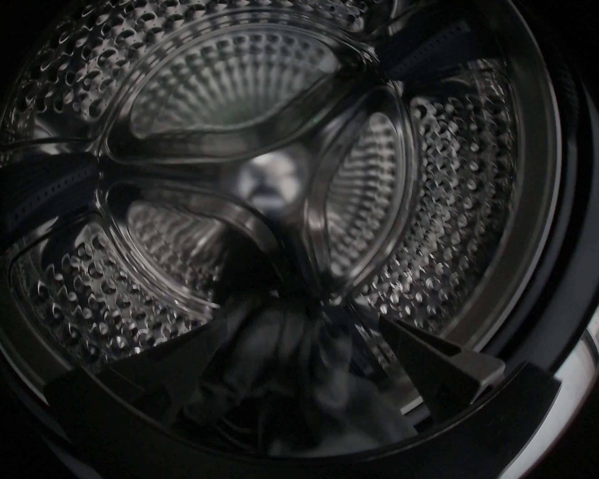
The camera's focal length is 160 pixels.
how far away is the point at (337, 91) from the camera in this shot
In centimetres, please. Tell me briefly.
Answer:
15.0 cm from the camera.
